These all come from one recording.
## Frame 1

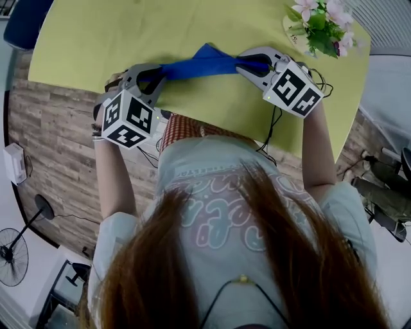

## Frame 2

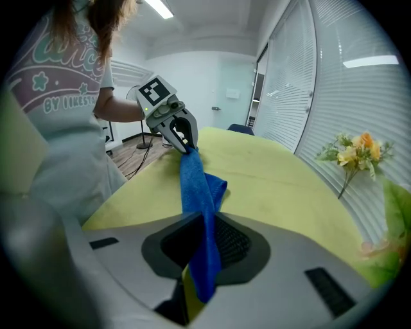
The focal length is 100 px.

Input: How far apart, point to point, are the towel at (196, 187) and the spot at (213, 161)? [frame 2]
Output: 12.4 centimetres
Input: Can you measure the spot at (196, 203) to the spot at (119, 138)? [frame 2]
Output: 312.9 centimetres
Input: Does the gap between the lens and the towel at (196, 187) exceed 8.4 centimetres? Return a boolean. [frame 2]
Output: true
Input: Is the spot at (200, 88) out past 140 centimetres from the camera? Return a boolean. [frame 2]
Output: true
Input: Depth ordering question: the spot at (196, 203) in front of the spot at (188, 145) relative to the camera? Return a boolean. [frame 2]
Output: true
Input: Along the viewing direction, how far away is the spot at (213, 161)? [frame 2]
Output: 25.7 centimetres
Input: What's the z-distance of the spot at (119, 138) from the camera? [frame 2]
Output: 202.2 centimetres
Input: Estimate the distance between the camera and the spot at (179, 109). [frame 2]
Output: 22.0 centimetres
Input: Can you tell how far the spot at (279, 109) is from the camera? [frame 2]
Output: 70.1 centimetres
